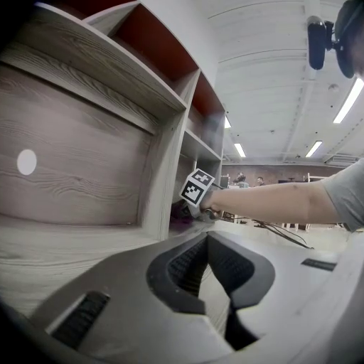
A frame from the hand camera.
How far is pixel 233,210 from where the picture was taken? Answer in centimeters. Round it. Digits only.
26
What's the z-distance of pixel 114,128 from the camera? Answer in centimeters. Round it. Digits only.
24
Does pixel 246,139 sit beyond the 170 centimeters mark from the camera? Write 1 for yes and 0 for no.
1
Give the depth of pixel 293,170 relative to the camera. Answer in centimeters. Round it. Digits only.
309
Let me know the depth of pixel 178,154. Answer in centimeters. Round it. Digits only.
25
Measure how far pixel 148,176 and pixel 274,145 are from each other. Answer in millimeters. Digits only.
4644
